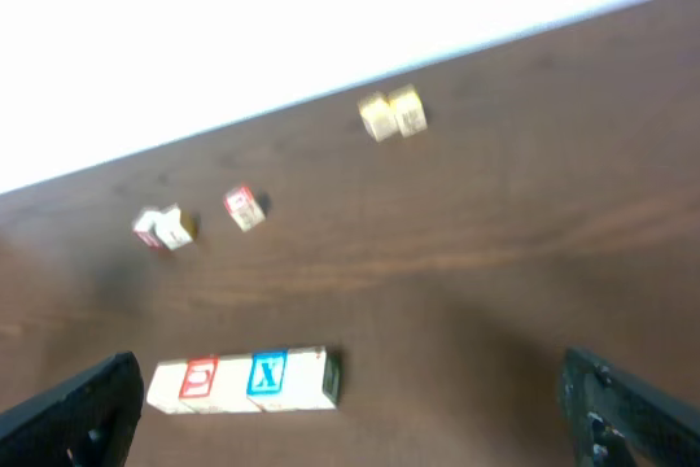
| in-plane offset from the tool axis to the block at pixel (375, 109) (centimetres) | 3.5 to the right / 0.1 up |
| forward gap from the jaw tips along the gripper's pointing direction to the block at pixel (375, 109) (centimetres) | 41.0 |
